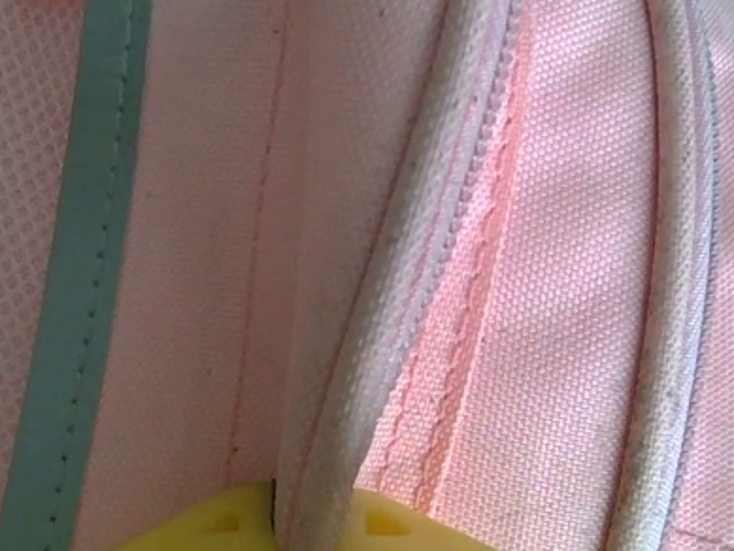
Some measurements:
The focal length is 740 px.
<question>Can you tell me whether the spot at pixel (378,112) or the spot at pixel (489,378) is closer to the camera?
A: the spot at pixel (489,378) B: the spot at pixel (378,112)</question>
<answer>B</answer>
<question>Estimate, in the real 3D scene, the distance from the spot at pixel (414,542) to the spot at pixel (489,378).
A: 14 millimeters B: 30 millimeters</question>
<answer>B</answer>
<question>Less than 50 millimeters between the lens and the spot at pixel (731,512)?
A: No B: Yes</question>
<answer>A</answer>
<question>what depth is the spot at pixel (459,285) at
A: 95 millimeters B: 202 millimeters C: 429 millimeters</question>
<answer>A</answer>
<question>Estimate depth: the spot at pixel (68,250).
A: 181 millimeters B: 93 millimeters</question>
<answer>B</answer>
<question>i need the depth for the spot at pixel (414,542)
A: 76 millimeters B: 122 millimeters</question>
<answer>A</answer>
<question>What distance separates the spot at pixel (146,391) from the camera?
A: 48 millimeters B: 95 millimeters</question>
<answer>B</answer>
